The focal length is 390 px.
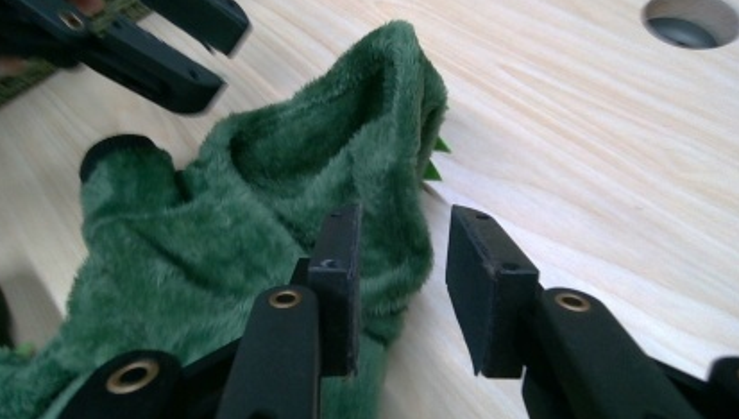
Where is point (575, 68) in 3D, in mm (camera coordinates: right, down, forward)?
(115, -79, 217)

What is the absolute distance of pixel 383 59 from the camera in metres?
0.14

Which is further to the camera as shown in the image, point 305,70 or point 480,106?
point 305,70

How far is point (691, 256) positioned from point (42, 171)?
0.34 metres

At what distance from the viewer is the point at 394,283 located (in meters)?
0.13

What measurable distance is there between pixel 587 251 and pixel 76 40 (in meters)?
0.21

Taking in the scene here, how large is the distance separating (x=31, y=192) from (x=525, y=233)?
275 mm

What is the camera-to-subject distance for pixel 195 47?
0.26m

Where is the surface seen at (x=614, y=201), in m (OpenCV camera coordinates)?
(0.114, -0.004, 0.181)

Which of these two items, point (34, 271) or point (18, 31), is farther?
point (34, 271)

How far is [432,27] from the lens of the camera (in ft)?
0.80

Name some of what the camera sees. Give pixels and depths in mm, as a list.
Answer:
- fleece (283,199): 170 mm

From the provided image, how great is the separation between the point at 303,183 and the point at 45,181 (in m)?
0.17

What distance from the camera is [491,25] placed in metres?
0.24

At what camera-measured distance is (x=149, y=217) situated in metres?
0.16

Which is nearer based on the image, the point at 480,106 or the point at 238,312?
the point at 238,312

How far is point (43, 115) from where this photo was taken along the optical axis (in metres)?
0.25

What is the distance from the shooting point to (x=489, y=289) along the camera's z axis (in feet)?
0.24
